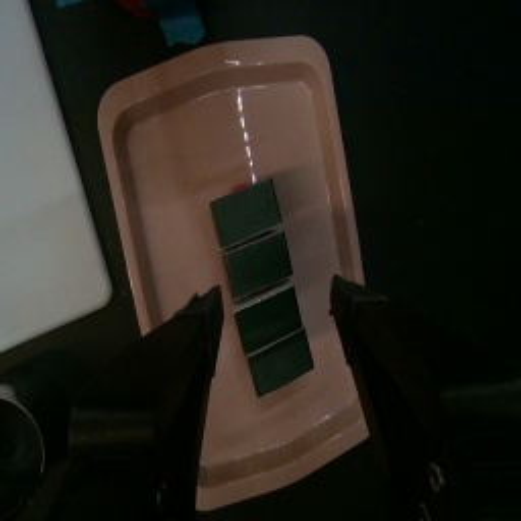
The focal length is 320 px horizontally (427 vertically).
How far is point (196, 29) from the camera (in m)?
0.20
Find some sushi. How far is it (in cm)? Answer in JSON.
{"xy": [259, 265], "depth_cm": 19.3}
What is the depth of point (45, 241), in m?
0.20
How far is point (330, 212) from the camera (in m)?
0.23
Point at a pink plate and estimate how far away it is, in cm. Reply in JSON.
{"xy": [163, 123], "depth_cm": 20.8}
